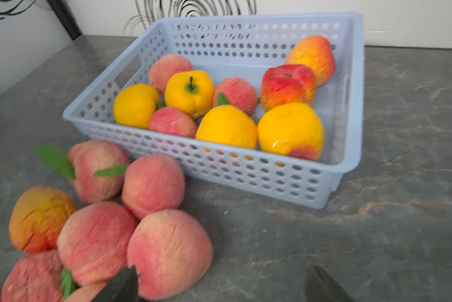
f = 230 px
1. If the robot picked up the pink-red peach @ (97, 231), which way would it have to carry it in the image to reach the basket @ (229, 47), down or up?
up
2. From the camera's view, to reach the pink-red peach, which way must the basket @ (229, 47) travel horizontally?
left
3. Is the width of the basket @ (229, 47) greater than 0.8 m?
no
